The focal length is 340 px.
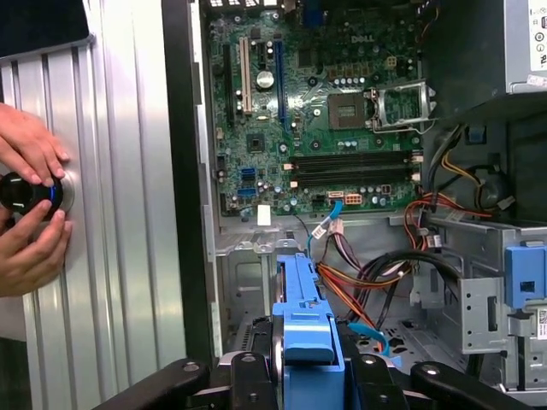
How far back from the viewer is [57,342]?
0.43 m

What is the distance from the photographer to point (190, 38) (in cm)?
24.8

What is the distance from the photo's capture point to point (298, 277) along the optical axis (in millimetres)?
196

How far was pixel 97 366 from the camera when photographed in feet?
1.43

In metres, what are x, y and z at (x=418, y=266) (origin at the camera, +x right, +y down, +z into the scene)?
(0.156, 0.062, 0.363)

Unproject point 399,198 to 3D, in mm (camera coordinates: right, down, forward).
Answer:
(150, -13, 401)

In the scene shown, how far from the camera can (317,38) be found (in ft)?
1.29

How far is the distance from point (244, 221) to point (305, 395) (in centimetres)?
30.5

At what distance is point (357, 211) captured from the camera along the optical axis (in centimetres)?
40.8

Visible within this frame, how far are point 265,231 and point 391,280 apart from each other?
14.4 cm

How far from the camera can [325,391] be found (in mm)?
112

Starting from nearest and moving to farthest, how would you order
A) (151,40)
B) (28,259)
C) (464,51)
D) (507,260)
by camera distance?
(507,260)
(464,51)
(28,259)
(151,40)

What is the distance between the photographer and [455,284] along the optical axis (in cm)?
30.1

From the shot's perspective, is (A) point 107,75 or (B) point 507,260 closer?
(B) point 507,260

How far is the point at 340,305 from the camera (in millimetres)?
420

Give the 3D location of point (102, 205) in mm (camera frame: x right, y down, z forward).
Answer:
(-218, -5, 428)

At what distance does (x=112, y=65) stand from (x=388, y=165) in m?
0.36

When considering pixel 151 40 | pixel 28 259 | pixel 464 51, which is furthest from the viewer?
pixel 151 40

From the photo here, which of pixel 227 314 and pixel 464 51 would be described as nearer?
pixel 464 51

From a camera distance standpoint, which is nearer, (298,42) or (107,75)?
(298,42)

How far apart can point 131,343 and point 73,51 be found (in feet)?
1.24

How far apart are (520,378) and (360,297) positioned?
14.7cm

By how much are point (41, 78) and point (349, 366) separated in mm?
492
